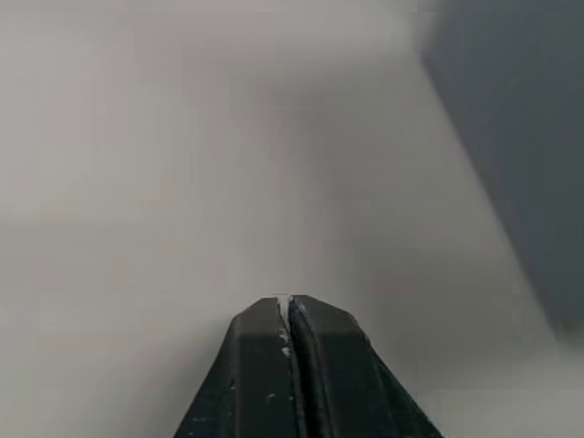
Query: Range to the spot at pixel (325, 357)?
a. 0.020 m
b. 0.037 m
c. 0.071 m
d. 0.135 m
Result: c.
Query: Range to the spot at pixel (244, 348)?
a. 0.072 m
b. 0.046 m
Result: a.
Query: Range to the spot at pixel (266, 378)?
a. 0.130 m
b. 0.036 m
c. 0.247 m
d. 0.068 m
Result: d.
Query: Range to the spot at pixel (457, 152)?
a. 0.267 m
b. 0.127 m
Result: b.
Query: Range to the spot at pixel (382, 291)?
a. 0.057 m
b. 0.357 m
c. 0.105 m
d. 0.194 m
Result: c.
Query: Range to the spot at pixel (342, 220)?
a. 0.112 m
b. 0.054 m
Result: a.
